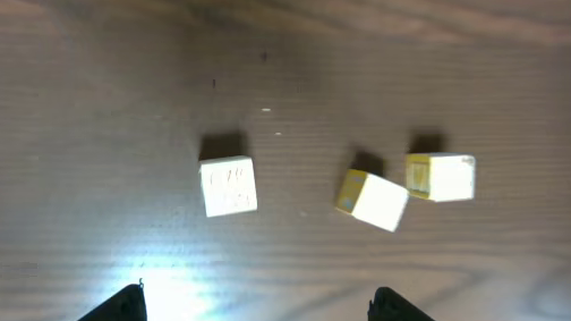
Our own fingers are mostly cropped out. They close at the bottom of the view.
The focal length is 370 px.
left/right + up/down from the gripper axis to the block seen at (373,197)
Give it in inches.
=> 2.9 in right, 1.7 in down
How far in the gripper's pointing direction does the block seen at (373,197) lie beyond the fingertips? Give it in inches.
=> 5.2 in
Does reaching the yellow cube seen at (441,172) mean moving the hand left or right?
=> right
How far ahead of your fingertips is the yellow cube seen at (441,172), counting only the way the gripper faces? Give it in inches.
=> 5.8 in
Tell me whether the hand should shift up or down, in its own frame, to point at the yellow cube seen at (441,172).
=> down
